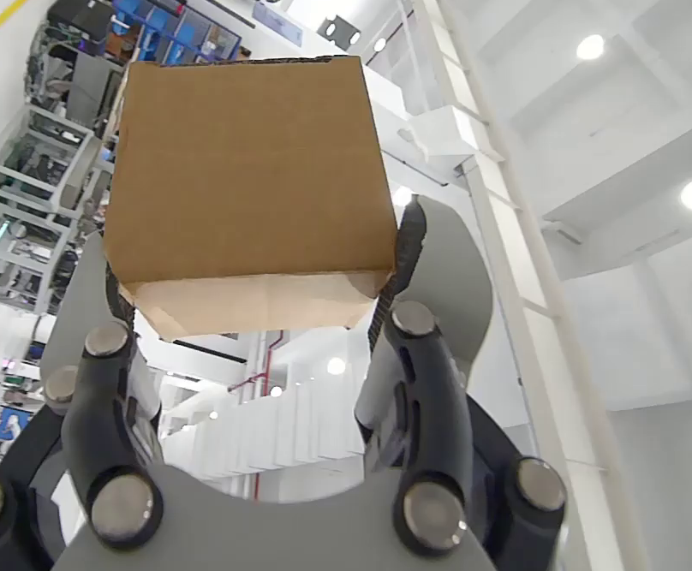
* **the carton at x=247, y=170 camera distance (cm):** 11.0
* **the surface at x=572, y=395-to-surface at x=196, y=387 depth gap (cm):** 335.1
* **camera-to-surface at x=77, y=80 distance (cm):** 345.6
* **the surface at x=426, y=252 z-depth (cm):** 10.0
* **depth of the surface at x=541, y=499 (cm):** 7.7
